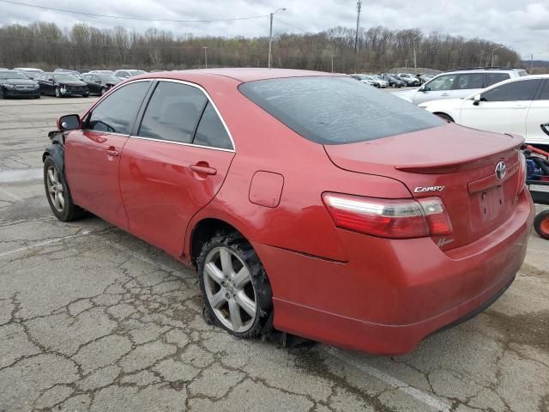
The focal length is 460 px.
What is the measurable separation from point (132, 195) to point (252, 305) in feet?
4.65

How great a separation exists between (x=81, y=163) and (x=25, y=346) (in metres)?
1.89

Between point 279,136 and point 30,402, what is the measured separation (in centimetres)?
187

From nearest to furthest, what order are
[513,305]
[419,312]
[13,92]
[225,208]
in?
1. [419,312]
2. [225,208]
3. [513,305]
4. [13,92]

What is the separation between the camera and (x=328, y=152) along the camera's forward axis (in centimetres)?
230

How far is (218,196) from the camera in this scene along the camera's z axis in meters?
2.67

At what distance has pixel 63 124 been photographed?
14.4 ft

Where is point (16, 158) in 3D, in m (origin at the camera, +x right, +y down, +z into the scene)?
(-5.02, -0.93, 8.99)

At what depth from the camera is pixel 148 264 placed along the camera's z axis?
4000 millimetres

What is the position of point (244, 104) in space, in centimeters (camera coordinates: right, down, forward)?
(-18, -61, 277)

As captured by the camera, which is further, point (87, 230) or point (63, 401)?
point (87, 230)

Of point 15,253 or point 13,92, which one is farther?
point 13,92

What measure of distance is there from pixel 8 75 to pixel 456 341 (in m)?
30.4

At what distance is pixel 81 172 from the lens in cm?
425

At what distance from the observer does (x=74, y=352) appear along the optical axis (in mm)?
2756

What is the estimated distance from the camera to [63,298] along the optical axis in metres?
3.41

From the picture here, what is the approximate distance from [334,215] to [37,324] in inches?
86.9

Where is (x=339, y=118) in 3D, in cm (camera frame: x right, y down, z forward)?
(38, -52, 273)

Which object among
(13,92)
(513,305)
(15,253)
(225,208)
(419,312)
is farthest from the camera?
(13,92)

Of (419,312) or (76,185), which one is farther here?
(76,185)

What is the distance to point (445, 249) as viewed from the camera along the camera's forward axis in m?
2.16

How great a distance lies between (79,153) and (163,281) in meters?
1.52

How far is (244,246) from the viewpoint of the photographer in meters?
2.63
